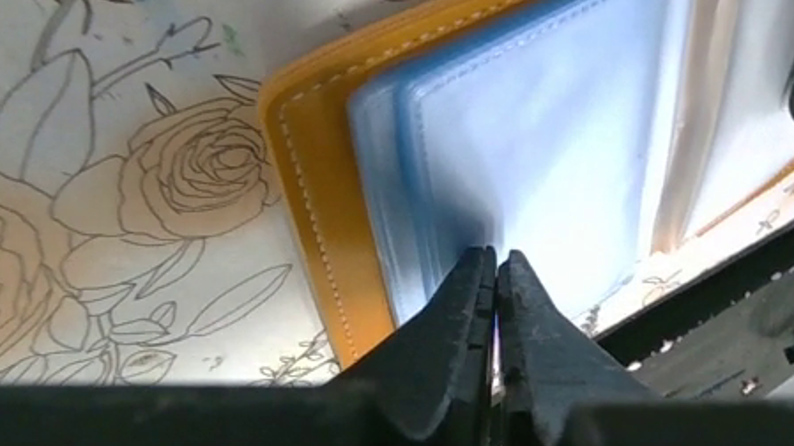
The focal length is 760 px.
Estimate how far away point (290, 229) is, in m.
0.13
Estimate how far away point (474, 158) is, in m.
0.13
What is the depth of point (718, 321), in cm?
28.1
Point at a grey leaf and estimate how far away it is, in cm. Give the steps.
Position in the image: (257, 287)
Edge pixels: (190, 334), (288, 268)
Size in pixels = sqrt((288 - 190)^2 + (334 - 268)^2) = 118 px
Real size ≈ 2.0 cm
Distance from the camera = focal length * real size / size in pixels = 760 * 2.0 / 118 = 12.9 cm
